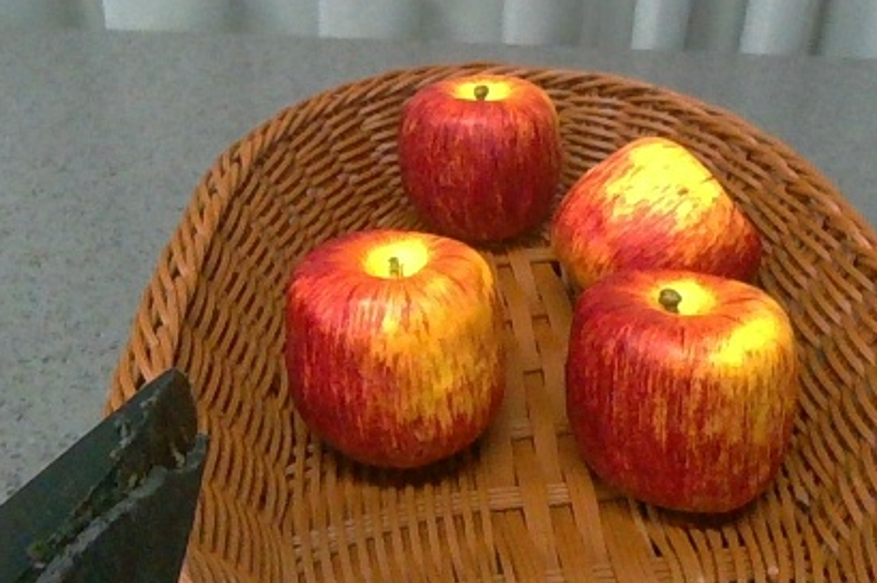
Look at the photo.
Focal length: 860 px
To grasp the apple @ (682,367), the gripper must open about 0.065 m.
